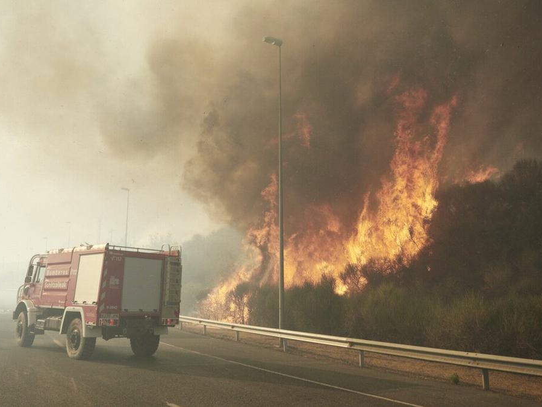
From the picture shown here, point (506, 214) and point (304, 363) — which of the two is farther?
point (506, 214)

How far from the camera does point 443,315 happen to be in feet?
47.1

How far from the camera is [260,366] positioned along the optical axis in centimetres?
1100

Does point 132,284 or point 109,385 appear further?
point 132,284

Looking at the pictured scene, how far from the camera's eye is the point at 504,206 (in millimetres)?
24366

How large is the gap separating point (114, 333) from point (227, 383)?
388 centimetres

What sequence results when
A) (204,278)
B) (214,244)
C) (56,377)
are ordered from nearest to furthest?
(56,377) → (204,278) → (214,244)

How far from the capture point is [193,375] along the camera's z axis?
9315 millimetres

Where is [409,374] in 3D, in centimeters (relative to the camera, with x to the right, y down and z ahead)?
(321, 400, 1099)

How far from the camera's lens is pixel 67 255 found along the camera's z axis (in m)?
12.5

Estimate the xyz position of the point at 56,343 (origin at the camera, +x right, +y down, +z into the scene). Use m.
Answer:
(-6.96, 4.55, 14.48)

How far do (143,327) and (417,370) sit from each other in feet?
22.7

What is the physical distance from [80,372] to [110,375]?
750 mm

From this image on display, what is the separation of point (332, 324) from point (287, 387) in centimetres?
1040

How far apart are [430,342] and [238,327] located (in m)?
6.51

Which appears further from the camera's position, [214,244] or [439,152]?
[214,244]

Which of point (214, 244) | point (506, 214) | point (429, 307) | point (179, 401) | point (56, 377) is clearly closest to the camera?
point (179, 401)

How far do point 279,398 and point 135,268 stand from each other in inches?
223

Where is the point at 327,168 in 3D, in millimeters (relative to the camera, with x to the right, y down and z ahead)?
(3616, -2234, 29795)

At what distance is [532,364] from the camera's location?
867 centimetres

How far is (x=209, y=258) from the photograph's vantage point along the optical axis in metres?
67.8

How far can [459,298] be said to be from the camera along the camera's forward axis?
64.7 ft

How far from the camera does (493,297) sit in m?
20.0
